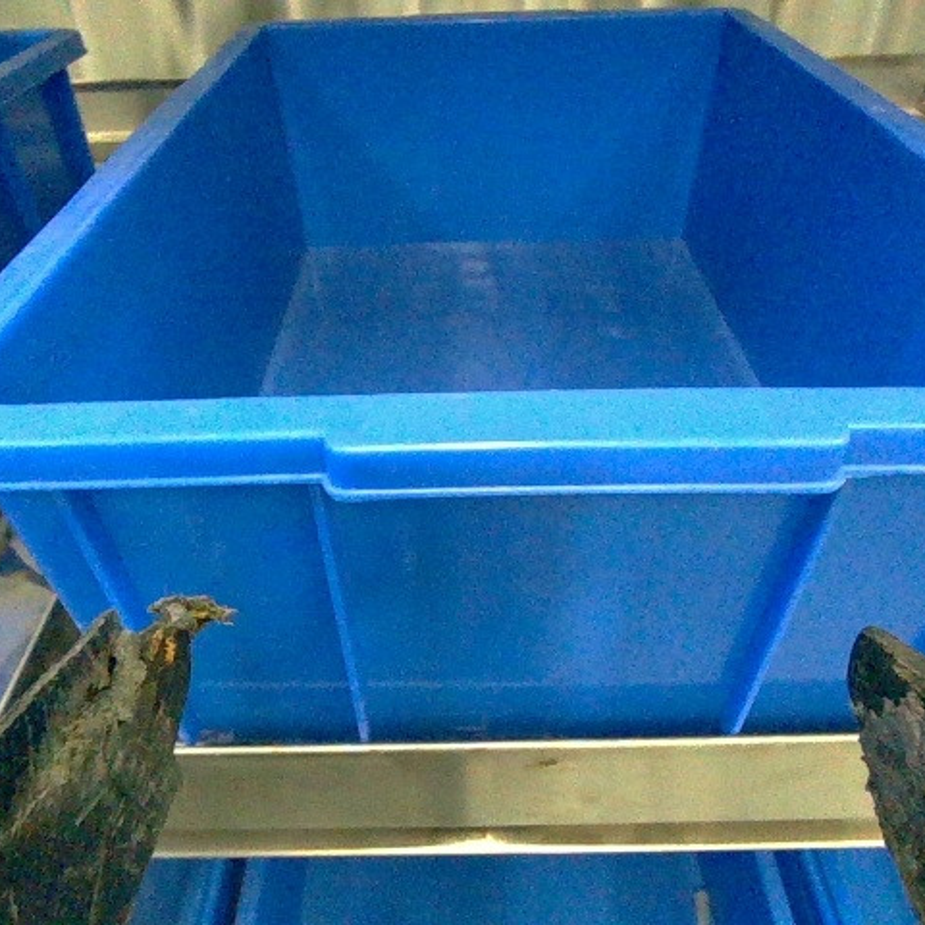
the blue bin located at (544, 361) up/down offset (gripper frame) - 4.8 in down.
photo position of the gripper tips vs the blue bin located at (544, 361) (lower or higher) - Lower.
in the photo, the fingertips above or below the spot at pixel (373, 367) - Below.
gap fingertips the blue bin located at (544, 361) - 16.6 in.
